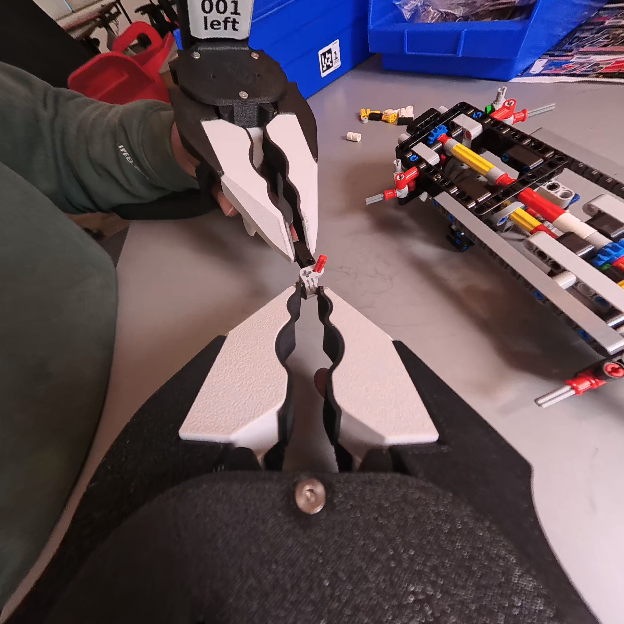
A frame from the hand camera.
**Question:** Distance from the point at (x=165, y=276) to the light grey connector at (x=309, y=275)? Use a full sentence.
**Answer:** The straight-line distance between the light grey connector at (x=309, y=275) and the point at (x=165, y=276) is 7.3in.

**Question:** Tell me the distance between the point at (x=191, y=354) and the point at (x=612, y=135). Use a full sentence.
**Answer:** The direct distance between the point at (x=191, y=354) and the point at (x=612, y=135) works out to 15.4in.

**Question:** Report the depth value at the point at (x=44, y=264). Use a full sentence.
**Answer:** From where the picture was taken, the point at (x=44, y=264) is about 8.5in away.

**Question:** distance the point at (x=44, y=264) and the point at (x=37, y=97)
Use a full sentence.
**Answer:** The point at (x=37, y=97) lies at a distance from the point at (x=44, y=264) of about 9.2in.

